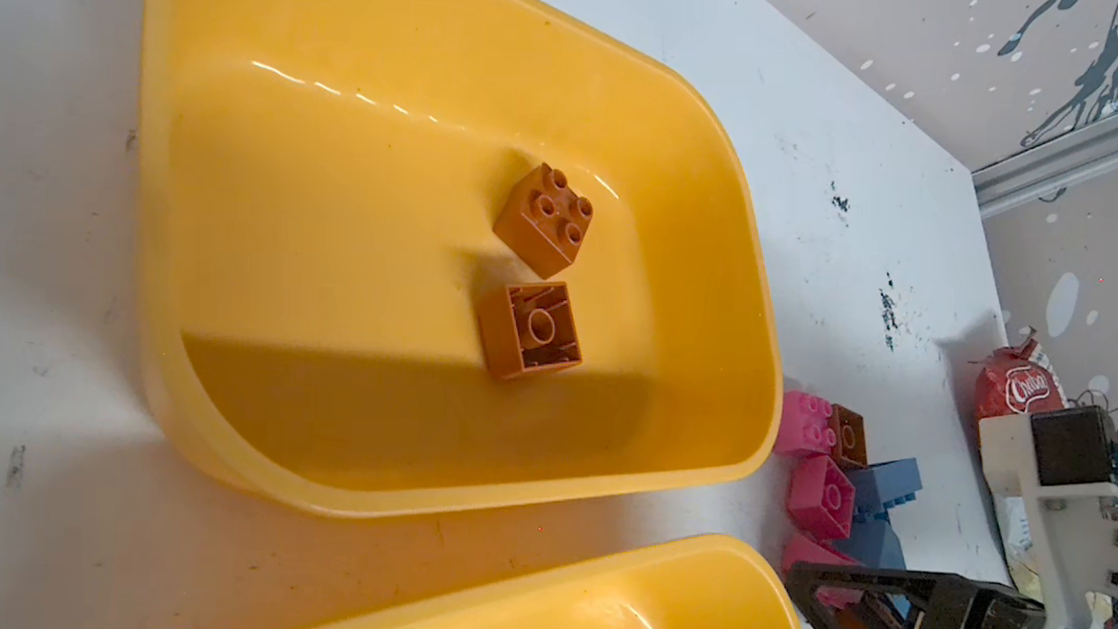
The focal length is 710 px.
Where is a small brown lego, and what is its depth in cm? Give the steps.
Pixel: (548, 214)
Edges: (513, 187), (577, 251)
Span in pixels = sqrt((577 - 513)^2 + (251 - 187)^2) = 91 px
Physical span: about 3.6 cm
Depth = focal length * physical span / span in pixels = 710 * 3.6 / 91 = 28.1 cm
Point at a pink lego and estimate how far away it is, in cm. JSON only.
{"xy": [819, 489], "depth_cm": 38.8}
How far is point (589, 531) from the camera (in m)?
0.298
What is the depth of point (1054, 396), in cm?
60.3
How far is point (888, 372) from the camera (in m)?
0.533
